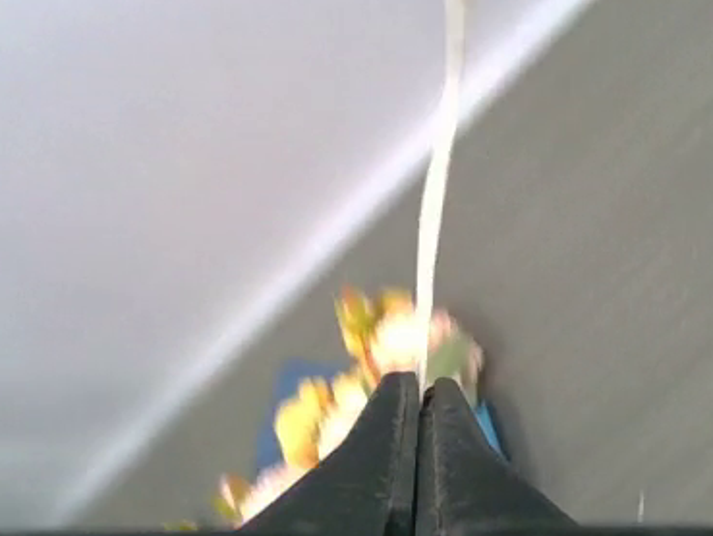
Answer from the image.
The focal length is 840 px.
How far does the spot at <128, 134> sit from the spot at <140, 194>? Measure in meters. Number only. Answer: 0.052
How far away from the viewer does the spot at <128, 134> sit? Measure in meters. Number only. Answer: 0.575
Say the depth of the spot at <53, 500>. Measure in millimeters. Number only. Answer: 821
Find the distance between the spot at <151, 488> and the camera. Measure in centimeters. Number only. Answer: 76.6
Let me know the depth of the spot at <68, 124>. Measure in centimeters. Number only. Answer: 55.6
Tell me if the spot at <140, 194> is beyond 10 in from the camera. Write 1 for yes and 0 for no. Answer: 1
